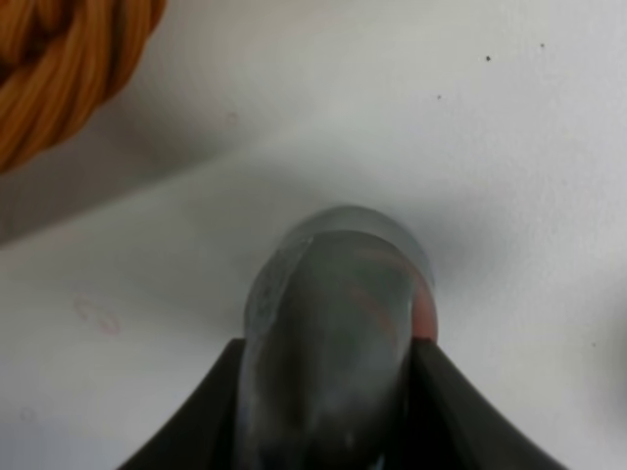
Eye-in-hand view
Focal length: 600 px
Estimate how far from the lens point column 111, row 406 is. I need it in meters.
0.102 meters.
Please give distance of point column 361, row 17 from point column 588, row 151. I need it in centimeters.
6.7 centimeters.
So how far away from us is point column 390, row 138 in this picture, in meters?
0.160 meters.
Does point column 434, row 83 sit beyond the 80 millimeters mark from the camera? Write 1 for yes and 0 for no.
1
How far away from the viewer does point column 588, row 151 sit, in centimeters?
15.3 centimeters.
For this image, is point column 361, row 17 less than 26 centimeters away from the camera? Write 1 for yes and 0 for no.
1
